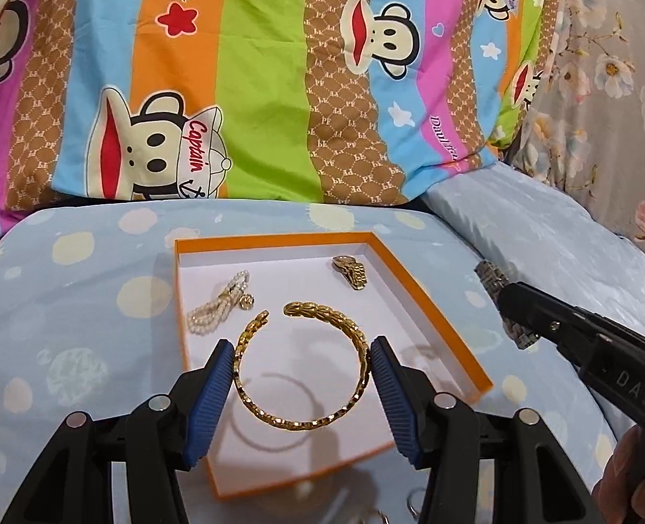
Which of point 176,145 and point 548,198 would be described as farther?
point 548,198

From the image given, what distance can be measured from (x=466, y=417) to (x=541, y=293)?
0.334ft

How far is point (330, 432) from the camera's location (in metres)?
0.176

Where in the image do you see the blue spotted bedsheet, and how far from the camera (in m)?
(54,329), 0.162 m

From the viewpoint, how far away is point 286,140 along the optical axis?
1.424 ft

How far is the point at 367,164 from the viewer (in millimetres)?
464

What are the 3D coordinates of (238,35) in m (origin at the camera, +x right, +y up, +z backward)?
(-0.124, 0.359, -0.366)

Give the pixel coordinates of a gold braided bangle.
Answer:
(351, 334)

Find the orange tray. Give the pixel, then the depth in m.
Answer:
(442, 334), 0.244 m

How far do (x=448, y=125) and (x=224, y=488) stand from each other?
74.7 centimetres

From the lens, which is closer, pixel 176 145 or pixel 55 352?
pixel 55 352

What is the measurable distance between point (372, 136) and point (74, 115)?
488 millimetres

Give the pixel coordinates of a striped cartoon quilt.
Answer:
(251, 68)

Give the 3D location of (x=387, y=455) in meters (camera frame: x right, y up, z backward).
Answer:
(0.046, -0.128, -0.168)

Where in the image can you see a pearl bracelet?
(216,307)

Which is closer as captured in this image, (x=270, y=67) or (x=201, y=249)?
(x=201, y=249)

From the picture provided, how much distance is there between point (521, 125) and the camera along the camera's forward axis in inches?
33.33

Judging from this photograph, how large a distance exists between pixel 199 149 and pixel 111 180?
0.135 metres

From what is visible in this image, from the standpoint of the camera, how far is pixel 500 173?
0.747m

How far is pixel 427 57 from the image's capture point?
53.6cm

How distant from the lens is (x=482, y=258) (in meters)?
0.420

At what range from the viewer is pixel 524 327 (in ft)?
0.425
